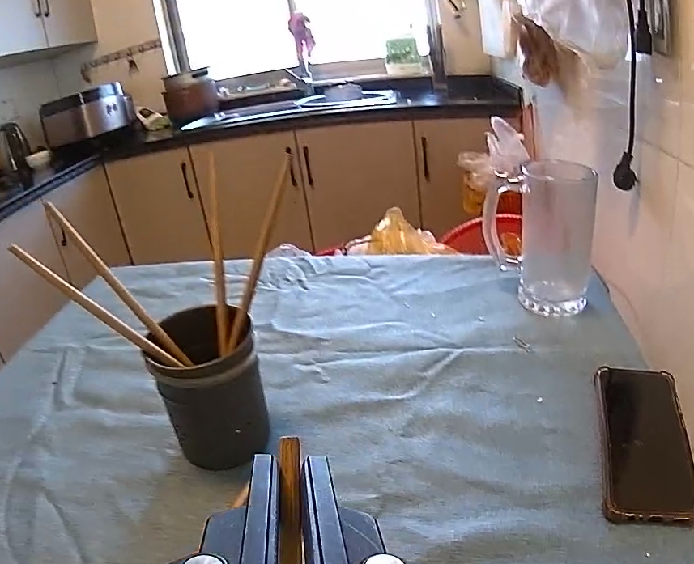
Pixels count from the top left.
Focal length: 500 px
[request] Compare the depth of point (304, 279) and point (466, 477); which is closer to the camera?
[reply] point (466, 477)
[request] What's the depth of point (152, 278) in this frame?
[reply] 67 centimetres
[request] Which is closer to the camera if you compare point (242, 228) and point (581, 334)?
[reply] point (581, 334)
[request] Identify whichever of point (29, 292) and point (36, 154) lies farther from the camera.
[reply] point (36, 154)
